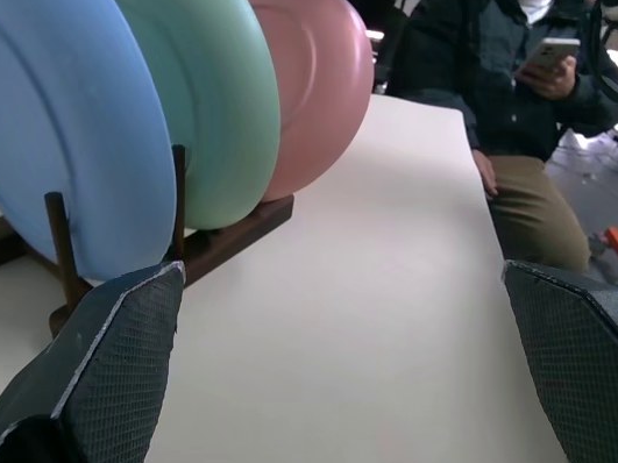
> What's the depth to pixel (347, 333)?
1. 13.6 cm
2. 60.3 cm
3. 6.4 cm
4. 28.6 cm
4.
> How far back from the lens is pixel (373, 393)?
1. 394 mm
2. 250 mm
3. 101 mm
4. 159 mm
2.
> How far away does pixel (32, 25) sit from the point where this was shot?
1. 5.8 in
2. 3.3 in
1.
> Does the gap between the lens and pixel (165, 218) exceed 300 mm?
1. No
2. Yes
1.
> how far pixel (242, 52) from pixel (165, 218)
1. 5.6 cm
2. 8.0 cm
2.
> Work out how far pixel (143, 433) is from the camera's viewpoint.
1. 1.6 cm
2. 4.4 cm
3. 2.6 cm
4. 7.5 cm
4.
